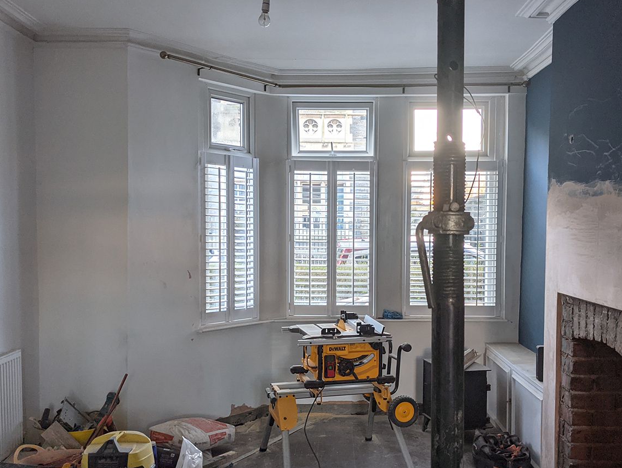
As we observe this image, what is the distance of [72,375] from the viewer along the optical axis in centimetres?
393

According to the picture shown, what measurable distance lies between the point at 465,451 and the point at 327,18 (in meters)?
3.28

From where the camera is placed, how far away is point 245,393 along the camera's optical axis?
4.66 m

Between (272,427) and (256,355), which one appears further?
(256,355)

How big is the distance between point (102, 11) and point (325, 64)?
5.84 feet

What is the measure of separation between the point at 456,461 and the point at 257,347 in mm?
3487

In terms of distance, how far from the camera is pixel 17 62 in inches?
148

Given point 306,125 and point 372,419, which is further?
point 306,125

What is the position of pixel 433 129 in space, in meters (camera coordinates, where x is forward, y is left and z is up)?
(4.74, -1.13, 0.96)

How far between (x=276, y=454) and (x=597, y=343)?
2347 mm

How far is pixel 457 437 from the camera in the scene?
140 centimetres

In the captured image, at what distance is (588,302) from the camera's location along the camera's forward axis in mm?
2621

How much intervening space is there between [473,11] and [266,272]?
273 cm

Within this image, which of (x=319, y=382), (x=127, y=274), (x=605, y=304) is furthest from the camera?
(x=127, y=274)

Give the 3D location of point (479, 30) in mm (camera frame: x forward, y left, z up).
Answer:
(3617, -1185, 1423)

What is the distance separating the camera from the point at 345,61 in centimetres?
443

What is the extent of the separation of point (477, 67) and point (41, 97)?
11.3 ft

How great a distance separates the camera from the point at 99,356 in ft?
12.9

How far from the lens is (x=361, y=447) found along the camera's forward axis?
3881mm

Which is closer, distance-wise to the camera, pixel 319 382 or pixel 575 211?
pixel 575 211

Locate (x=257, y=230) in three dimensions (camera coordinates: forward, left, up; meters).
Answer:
(4.71, 0.47, 0.03)

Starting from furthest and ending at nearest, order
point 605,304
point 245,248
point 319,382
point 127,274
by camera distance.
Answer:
point 245,248, point 127,274, point 319,382, point 605,304

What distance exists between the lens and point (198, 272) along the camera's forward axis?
431 cm
